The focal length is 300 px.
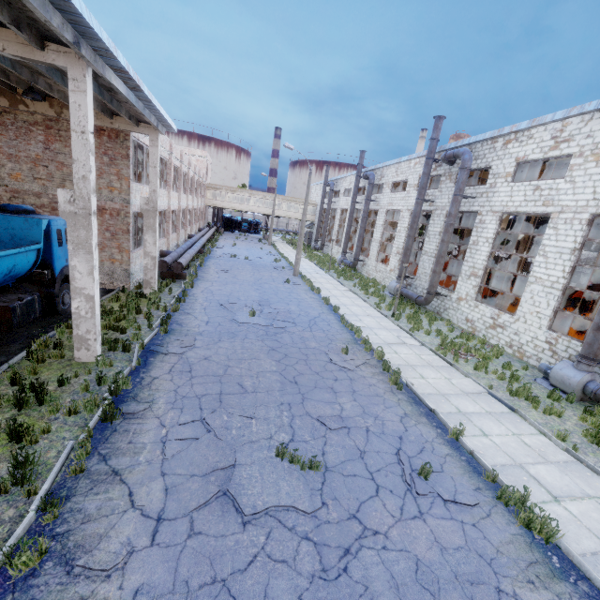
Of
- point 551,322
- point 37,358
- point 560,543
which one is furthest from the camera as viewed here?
point 551,322

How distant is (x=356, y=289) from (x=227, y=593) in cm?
2201

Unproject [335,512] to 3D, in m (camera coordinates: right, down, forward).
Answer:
(0.65, 3.91, 5.53)

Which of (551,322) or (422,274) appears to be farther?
(422,274)

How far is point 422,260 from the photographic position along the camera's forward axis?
22953 millimetres

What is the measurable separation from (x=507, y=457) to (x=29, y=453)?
35.2ft

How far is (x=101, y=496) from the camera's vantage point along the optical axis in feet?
17.0

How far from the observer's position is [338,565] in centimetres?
468

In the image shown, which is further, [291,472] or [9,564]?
[291,472]

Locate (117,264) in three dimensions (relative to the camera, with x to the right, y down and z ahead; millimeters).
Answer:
(-9431, -1818, 15516)

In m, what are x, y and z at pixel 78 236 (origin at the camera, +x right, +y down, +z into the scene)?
(-5.91, -1.69, 8.00)

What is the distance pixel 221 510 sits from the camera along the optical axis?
207 inches

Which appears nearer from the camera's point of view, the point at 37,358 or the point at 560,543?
the point at 560,543

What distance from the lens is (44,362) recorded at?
8.62 meters

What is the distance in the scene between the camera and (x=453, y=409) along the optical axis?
372 inches

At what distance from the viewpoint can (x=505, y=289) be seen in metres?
22.6

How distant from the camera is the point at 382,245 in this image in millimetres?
30844

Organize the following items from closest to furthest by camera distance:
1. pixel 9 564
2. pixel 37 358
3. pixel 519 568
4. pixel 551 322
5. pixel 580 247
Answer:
pixel 9 564, pixel 519 568, pixel 37 358, pixel 580 247, pixel 551 322

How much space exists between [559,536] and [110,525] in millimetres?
7897

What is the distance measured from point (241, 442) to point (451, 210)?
713 inches

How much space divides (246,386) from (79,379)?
449 centimetres

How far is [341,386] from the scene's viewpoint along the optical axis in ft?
32.1

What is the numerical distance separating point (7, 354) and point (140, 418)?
5173 millimetres
